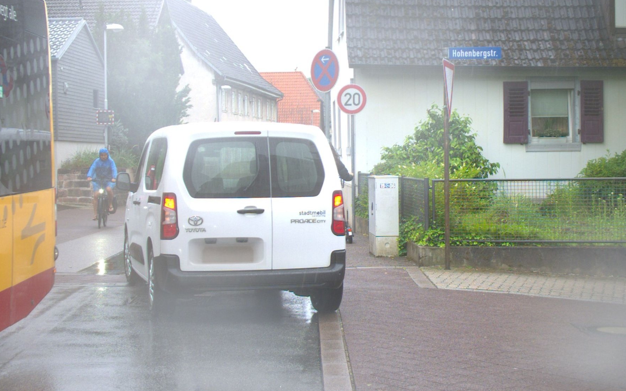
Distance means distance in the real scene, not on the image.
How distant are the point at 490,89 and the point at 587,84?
6.46 ft

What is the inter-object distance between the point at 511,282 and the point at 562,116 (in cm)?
1157

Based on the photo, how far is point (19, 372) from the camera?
837 centimetres

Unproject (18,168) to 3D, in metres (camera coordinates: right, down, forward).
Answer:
(-2.04, -0.18, 8.40)

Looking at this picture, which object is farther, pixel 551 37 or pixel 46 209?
pixel 551 37

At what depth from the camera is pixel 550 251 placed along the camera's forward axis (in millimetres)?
14872

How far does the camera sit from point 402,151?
946 inches

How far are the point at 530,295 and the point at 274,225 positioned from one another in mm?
3867

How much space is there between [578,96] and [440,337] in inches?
614

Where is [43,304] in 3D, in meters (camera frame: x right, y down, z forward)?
(-2.03, 0.82, 9.14)

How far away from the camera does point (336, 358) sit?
9.11 metres

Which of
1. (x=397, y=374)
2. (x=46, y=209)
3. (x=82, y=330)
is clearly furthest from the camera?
(x=82, y=330)

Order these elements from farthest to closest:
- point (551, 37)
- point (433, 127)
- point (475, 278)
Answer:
point (551, 37)
point (433, 127)
point (475, 278)

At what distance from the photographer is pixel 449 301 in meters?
12.4

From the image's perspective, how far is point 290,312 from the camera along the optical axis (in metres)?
10.8

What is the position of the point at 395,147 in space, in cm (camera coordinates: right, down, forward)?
(167, -97, 2451)

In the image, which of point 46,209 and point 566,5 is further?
point 566,5

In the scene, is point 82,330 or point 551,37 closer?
point 82,330

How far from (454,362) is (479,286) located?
4671 millimetres

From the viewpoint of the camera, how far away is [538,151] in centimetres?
2459

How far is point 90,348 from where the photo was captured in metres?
10.3

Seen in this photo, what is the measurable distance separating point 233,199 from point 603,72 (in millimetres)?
15249

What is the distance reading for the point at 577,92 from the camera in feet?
81.6
